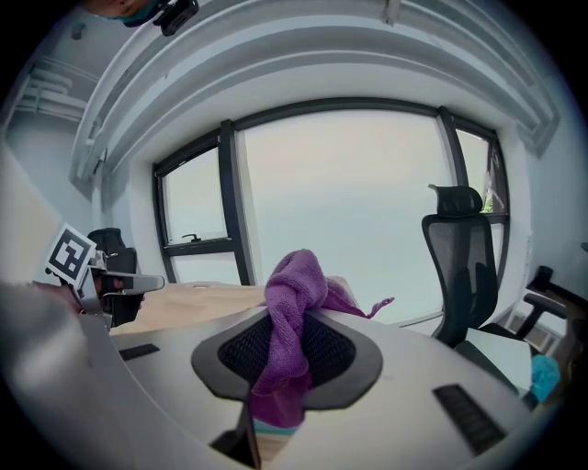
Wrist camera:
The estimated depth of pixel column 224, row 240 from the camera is 90.1 centimetres.
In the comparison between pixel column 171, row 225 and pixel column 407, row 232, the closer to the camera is pixel column 407, row 232.
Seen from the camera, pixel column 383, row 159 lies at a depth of 68.9 centimetres.
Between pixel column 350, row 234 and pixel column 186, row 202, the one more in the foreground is pixel column 350, row 234.
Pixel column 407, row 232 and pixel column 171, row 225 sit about 188.3 centimetres from each other.
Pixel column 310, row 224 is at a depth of 85.5 centimetres.
